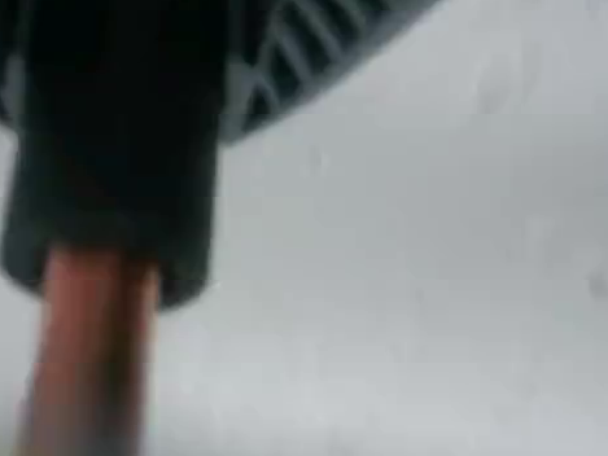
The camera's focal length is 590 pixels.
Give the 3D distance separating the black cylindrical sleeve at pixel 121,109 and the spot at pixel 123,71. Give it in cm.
0.6 centimeters
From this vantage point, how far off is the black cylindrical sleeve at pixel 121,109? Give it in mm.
92 millimeters
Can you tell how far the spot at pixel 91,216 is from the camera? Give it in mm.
87 millimeters
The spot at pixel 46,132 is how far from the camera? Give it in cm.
9.1 centimeters
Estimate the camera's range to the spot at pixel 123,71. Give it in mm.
93 millimeters
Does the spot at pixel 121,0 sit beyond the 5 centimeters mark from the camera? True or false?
true
